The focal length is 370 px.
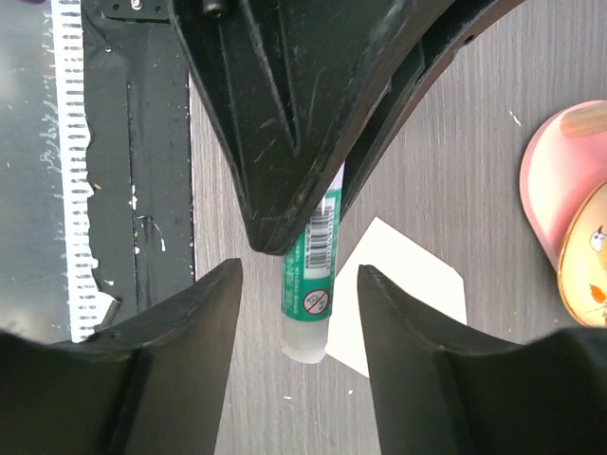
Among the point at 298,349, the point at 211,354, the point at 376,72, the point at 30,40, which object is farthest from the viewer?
the point at 30,40

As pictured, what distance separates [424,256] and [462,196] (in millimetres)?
83

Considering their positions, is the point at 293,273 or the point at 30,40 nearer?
the point at 293,273

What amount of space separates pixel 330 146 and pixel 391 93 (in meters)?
0.03

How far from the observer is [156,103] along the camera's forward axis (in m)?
0.38

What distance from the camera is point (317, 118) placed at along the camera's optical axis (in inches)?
3.67

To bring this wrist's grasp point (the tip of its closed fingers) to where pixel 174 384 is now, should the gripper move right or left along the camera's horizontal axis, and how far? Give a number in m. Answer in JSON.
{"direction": "left", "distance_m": 0.024}

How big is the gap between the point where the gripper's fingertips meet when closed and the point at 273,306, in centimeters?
27.3

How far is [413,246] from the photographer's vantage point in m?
0.42

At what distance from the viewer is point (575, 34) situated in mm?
436

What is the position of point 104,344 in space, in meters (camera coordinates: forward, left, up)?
(0.068, 0.037, -0.022)

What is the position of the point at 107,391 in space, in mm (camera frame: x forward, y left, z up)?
(53, 29, -24)

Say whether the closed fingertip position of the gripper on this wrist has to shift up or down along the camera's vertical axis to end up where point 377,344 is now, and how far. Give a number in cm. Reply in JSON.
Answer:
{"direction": "down", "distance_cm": 1.7}

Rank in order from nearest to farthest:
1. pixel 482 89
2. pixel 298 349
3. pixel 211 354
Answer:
pixel 211 354, pixel 298 349, pixel 482 89

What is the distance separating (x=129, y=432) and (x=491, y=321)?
0.47 meters

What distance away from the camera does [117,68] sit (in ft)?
1.22

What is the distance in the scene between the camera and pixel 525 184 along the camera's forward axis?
1.367ft

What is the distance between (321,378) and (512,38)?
0.45 meters

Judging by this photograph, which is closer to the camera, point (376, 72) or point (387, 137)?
point (376, 72)

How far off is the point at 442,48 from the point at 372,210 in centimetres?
31.8

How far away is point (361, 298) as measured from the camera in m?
0.14

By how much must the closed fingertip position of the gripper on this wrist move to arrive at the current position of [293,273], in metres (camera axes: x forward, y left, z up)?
(-0.025, 0.001, 0.002)

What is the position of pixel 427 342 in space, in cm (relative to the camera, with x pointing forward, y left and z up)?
(7.1, -2.3, -2.2)

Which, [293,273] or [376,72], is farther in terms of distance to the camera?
[293,273]

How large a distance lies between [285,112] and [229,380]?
1.246 feet

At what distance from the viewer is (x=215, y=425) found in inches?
4.45

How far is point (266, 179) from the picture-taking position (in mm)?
109
